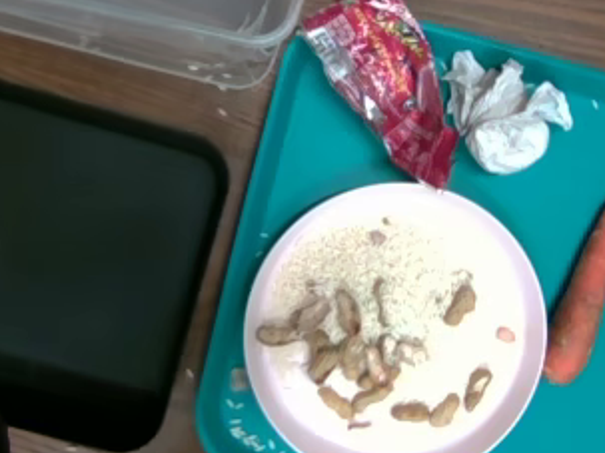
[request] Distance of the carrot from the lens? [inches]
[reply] 15.7 inches
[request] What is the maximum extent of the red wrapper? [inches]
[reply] 4.7 inches
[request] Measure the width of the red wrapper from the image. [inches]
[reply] 2.2 inches
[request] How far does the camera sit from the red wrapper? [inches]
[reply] 15.1 inches
